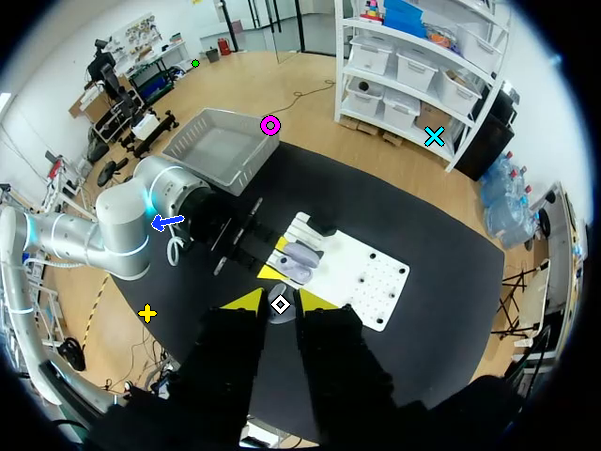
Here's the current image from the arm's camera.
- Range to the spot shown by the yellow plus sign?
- 39.9 cm
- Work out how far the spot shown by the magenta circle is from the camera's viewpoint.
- 53.1 cm
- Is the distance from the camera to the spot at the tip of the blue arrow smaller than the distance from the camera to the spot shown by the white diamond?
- nope
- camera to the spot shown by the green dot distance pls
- 317.3 cm
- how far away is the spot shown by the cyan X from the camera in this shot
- 129.8 cm
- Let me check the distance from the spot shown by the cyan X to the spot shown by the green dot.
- 487.3 cm
